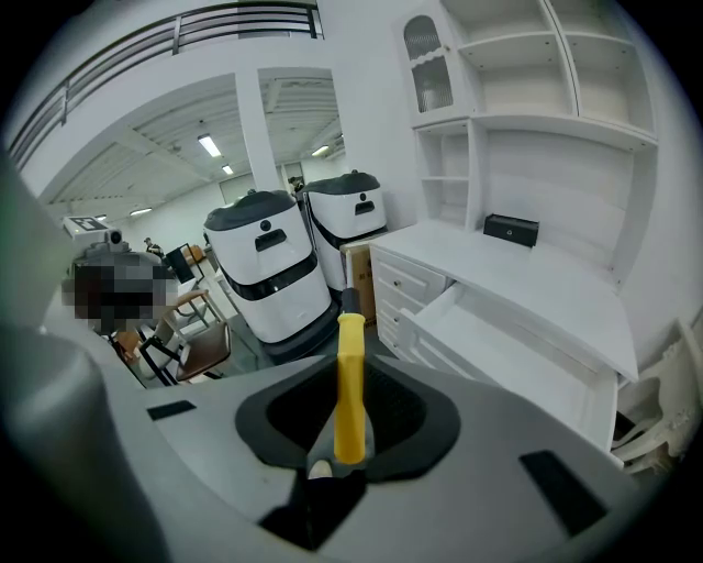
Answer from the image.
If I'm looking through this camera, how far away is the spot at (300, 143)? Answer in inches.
Around 138.5 inches.
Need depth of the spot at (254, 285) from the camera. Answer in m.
0.774 metres or so.
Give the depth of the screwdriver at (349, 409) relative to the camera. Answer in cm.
Estimated at 9.7 centimetres.
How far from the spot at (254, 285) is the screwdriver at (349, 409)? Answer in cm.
Looks like 84.3 centimetres.
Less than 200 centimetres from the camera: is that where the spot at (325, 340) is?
yes
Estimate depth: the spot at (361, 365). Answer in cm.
Close to 10.2 centimetres.
